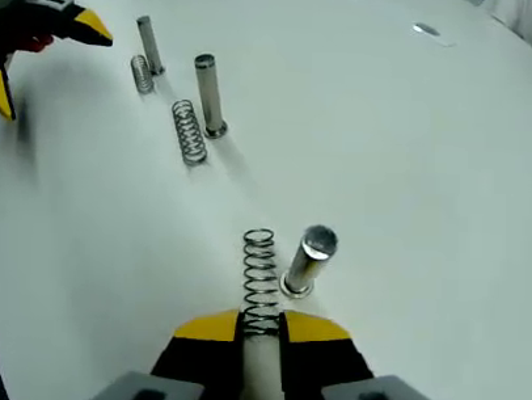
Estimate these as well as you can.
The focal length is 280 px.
I'm curious how wide the spring near x=260, y=245 is. (in centimeters) Format: JSON

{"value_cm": 1.6}

What's the range from the camera to the spring near x=260, y=245 in centimeters? Format: JSON

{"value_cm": 14.0}

